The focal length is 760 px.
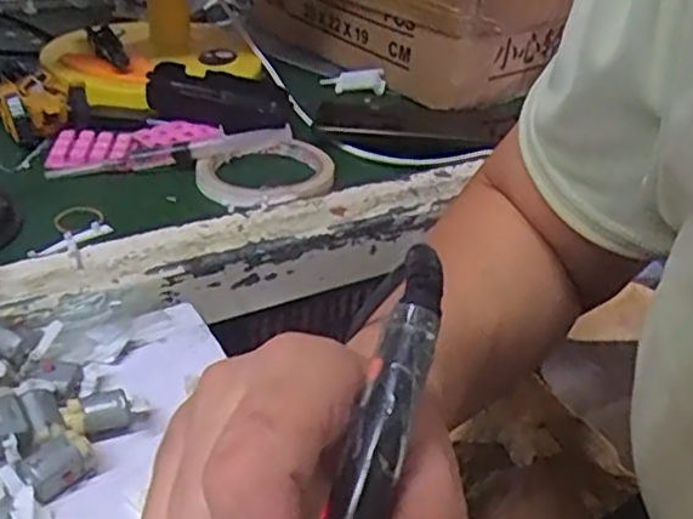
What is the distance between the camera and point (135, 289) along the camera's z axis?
407 millimetres

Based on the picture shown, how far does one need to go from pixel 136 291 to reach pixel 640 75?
0.268 metres

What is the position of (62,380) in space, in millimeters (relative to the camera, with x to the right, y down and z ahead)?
(-131, 56, 344)

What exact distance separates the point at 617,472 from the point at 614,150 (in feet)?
0.982

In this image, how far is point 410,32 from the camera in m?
0.661

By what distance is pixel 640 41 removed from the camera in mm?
276

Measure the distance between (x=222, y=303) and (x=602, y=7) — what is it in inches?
10.27

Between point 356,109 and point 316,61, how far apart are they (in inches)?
4.07

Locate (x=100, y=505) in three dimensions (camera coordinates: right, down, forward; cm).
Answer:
(-10.1, 10.1, 30.7)

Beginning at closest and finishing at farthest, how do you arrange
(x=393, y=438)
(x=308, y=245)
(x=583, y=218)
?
(x=393, y=438)
(x=583, y=218)
(x=308, y=245)

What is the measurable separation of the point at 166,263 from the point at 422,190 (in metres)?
0.189

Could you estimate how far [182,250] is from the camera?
43.7cm

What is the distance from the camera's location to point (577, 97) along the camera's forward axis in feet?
0.995

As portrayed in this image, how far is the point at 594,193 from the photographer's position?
327mm

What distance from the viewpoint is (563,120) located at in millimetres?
316

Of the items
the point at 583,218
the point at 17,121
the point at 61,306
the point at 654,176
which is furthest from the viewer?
the point at 17,121

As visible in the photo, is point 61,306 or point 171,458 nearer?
point 171,458

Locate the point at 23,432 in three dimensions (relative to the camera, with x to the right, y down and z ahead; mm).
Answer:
(-132, 71, 304)

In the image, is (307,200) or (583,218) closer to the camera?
(583,218)

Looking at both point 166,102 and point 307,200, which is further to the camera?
point 166,102

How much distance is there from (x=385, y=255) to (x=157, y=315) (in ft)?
0.548

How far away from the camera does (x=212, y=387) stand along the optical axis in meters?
0.199

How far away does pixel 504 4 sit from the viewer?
0.623 meters
